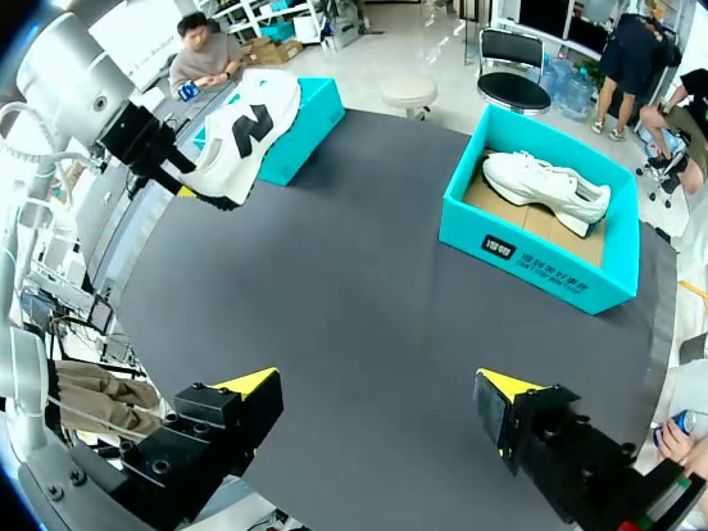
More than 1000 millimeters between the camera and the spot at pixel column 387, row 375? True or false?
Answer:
false
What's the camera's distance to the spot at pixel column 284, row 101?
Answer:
I'd say 399 millimeters.
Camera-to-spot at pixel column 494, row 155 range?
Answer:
I'd say 480 millimeters.
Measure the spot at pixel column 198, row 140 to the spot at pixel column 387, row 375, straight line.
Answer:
Close to 810 millimeters.
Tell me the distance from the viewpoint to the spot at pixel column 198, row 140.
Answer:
I'd estimate 654 millimeters.
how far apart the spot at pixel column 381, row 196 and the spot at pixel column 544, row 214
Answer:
Close to 365 millimeters.
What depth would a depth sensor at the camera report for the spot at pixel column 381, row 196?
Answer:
Roughly 576 millimeters.
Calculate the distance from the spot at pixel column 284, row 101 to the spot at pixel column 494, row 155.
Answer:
roughly 429 millimeters
